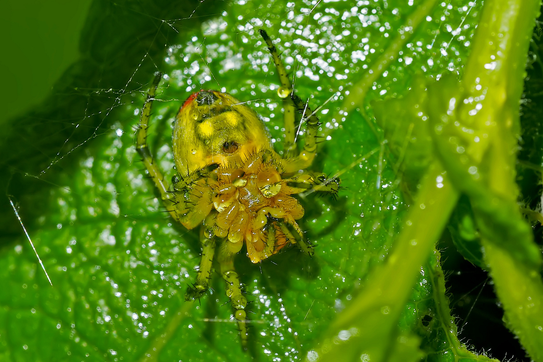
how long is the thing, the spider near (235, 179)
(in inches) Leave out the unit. 0.4
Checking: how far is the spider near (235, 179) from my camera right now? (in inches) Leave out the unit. 1.0
